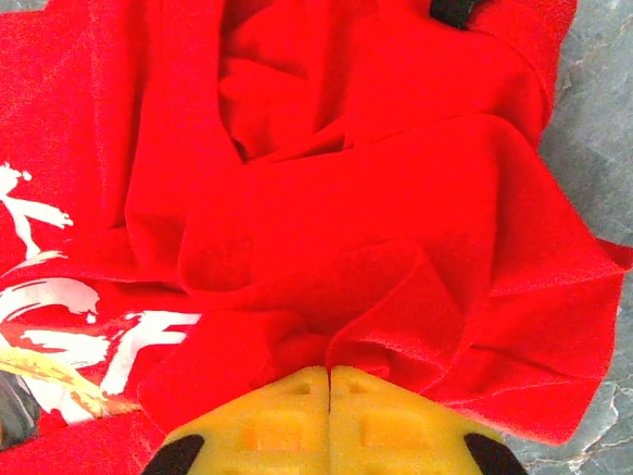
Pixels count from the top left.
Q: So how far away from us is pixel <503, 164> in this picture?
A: 0.104 m
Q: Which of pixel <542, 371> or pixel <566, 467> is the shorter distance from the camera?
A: pixel <542, 371>
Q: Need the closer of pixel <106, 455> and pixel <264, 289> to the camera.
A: pixel <264, 289>
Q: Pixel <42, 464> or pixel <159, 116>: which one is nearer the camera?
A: pixel <159, 116>
